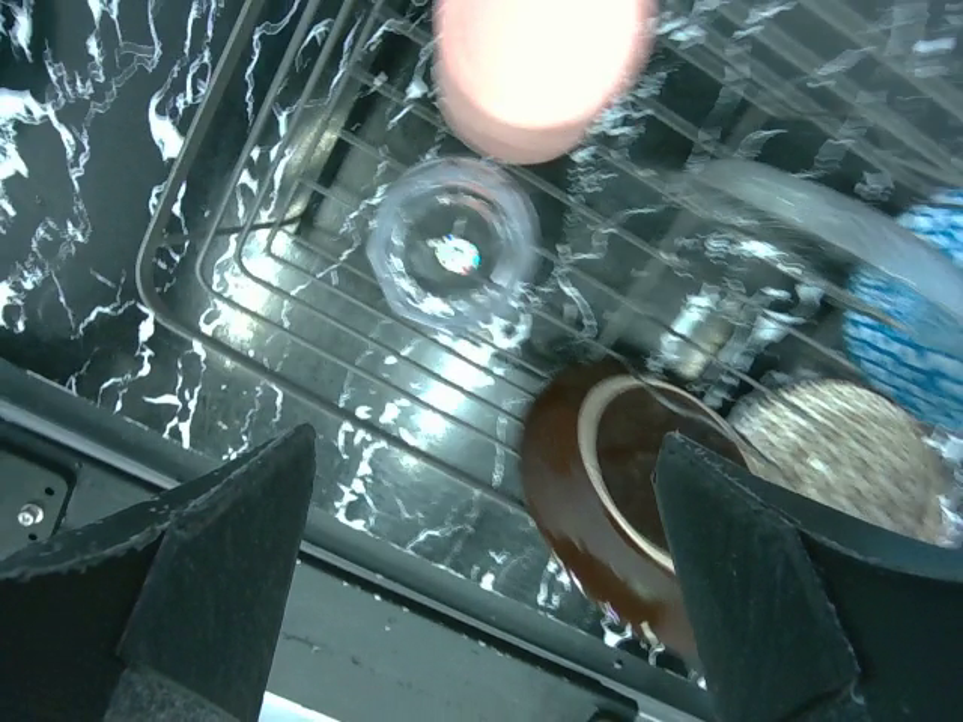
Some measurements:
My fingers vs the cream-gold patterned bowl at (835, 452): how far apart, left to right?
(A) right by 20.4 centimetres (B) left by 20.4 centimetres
A

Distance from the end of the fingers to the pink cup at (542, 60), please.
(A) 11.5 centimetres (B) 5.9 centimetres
A

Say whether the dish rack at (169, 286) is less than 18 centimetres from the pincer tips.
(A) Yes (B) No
B

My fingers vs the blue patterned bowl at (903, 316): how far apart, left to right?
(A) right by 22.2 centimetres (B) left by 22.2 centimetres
A

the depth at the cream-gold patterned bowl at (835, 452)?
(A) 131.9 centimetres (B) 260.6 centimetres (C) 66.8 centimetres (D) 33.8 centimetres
D

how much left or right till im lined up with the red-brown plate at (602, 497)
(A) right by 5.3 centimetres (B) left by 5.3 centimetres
A

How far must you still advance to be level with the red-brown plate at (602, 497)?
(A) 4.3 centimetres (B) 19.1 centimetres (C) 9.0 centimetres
A

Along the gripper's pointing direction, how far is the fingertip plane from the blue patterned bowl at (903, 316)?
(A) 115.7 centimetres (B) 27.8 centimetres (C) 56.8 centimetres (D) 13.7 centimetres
D

